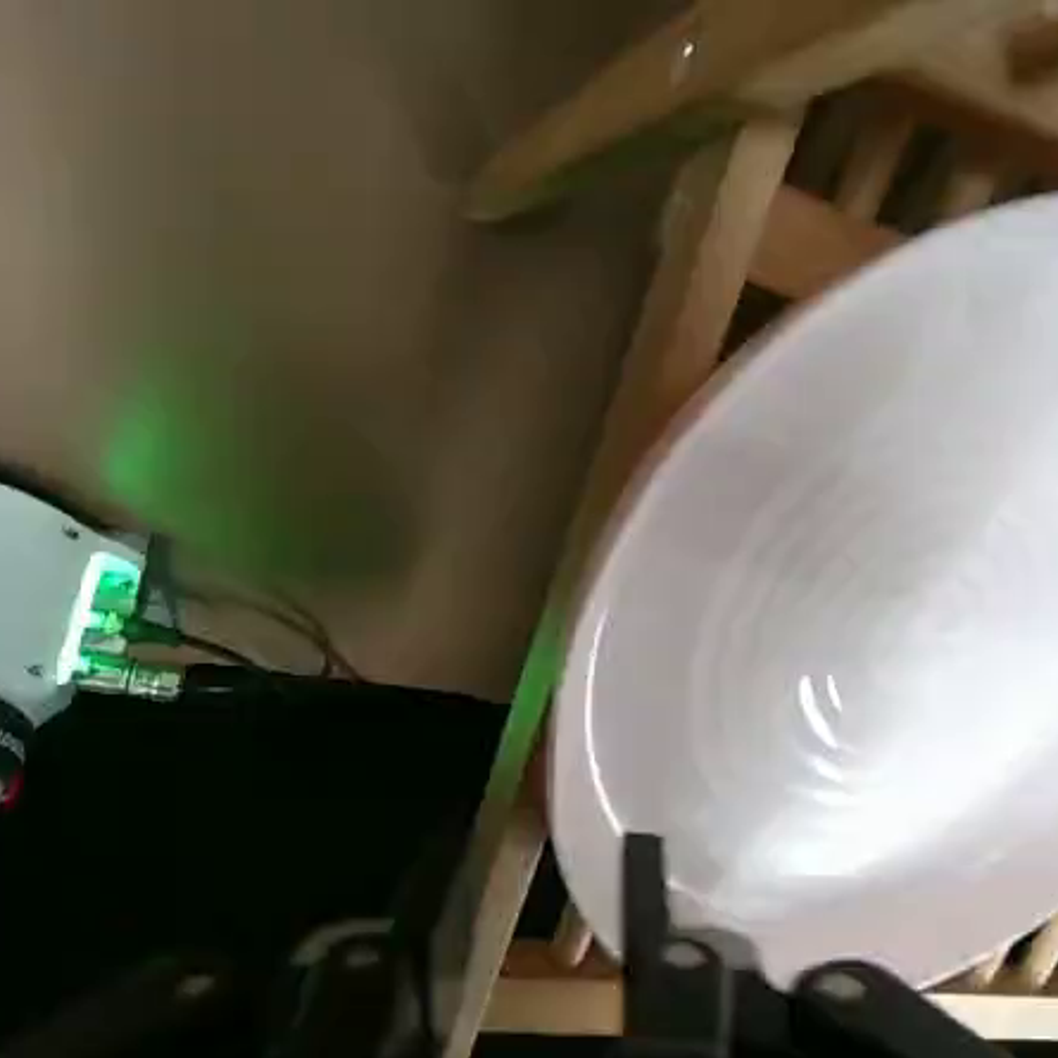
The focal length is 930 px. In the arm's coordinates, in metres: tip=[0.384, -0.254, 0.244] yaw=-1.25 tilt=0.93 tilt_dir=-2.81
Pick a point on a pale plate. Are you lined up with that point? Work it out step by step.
Pale plate: pixel (940, 595)
Where the gripper would land if it went straight down: (552, 715)
Gap right in the image ≈ 0.089 m
Gap up in the image ≈ -0.030 m (measured parallel to the ground, though from here the point appears above the landing spot)
Image right, in the arm's axes = (cos(yaw), sin(yaw)) = (cos(-1.25), sin(-1.25)) = (0.315, -0.949)
Image up, in the arm's axes = (-sin(yaw), cos(yaw)) = (0.949, 0.315)
Move = gap right × image right + gap up × image up = 0.089 × (0.315, -0.949) + (-0.030) × (0.949, 0.315) = (0.000, -0.094) m
Goal = tip + move = (0.384, -0.254) + (0.000, -0.094) = (0.384, -0.348) m
Distance to move = √(0.000² + (-0.094)²) = 0.094 m
Lined up (within 0.02 m)? 0.094 ≥ 0.02, so no
